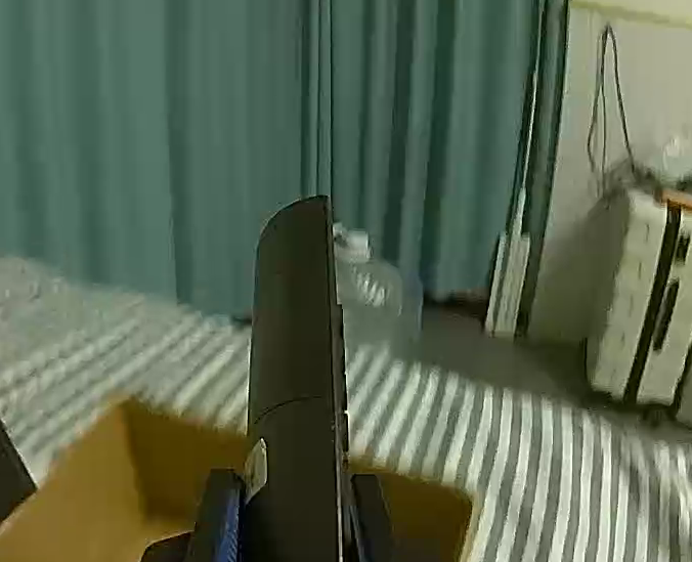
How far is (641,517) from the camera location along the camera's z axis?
16.67 inches

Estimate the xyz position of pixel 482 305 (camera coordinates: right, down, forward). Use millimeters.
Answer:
(513, 88, 2336)

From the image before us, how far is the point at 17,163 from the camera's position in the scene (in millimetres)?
1184

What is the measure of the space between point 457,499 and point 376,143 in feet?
6.707

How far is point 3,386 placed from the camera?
493 millimetres

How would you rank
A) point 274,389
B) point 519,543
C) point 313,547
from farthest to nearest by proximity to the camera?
point 519,543
point 274,389
point 313,547

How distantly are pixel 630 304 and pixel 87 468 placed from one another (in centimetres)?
159.1

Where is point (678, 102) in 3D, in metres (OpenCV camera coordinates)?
(1.054, -0.572, 1.749)

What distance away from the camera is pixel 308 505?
102mm

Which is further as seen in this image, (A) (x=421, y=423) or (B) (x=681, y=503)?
(A) (x=421, y=423)

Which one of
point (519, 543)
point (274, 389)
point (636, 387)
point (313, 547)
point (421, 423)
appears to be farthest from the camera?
point (636, 387)

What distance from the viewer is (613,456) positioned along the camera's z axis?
0.472 metres

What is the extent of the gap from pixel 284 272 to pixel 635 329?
67.52 inches

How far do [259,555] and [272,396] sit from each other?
0.103 feet

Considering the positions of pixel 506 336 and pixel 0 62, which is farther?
pixel 506 336

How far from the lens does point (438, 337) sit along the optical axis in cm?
221.0

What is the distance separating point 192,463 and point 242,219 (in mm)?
1705

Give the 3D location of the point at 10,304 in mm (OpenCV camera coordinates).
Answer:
(-392, 23, 669)

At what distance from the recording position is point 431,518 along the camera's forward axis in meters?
0.328

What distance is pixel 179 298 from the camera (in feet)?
5.832

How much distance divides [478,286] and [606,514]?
6.284 ft

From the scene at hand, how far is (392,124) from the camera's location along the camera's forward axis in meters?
2.231

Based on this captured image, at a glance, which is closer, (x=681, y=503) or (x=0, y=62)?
(x=681, y=503)
